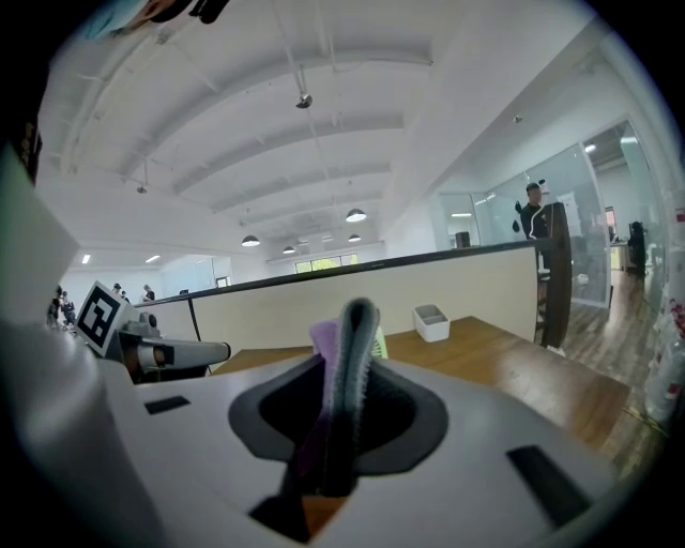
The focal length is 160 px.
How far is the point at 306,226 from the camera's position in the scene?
573.9 cm

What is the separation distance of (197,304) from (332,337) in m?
0.883

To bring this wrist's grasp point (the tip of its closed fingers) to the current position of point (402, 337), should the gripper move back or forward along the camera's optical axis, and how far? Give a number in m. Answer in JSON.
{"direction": "forward", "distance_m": 0.433}

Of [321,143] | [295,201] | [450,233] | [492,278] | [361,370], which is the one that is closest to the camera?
[361,370]

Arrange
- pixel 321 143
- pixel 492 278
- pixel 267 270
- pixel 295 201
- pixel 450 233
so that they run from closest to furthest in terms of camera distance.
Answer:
pixel 492 278, pixel 321 143, pixel 450 233, pixel 295 201, pixel 267 270

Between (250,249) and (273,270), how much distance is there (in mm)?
1141

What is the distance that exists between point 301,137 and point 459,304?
3693 millimetres

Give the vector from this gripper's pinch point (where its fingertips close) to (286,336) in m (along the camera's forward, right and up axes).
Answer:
(0.493, -0.228, -0.194)

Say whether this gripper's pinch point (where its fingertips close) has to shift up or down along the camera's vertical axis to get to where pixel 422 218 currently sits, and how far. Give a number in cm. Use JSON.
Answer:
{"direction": "up", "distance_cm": 130.1}

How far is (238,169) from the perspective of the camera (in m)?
2.859

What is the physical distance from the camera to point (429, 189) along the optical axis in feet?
8.413

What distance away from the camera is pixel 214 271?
4774mm

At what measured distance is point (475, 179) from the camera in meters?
2.750

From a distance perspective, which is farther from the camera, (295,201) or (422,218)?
(295,201)

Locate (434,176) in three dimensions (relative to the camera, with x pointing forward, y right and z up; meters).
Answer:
(2.188, 1.448, 1.611)

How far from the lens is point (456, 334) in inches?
18.26

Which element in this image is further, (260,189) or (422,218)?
(260,189)

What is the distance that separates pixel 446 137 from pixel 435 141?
0.317 metres

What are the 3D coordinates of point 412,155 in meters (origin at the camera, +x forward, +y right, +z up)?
(2.651, 1.350, 2.384)

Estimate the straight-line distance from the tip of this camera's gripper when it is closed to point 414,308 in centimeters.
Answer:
54.4

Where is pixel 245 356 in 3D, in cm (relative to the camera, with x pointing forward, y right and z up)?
(53.9, -39.4, -32.6)

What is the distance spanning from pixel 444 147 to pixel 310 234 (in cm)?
497.5

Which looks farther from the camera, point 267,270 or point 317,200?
point 267,270

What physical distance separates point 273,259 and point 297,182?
3.080 m

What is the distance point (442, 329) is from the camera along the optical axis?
456 millimetres

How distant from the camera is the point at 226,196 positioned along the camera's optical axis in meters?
3.601

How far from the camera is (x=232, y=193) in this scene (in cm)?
357.5
